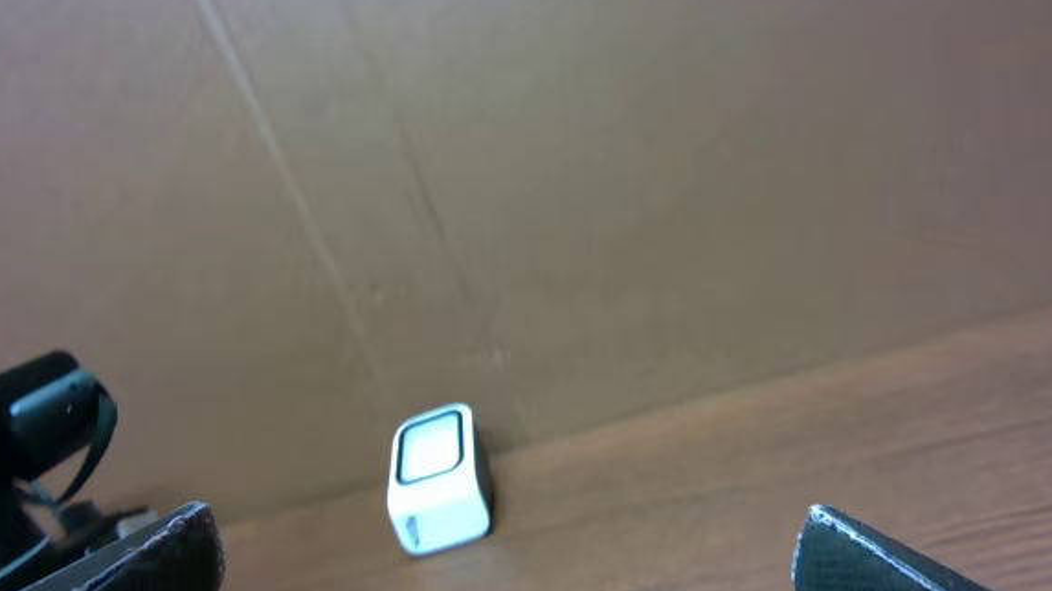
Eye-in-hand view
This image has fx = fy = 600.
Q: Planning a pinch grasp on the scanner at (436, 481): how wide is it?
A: approx. 9.3 centimeters
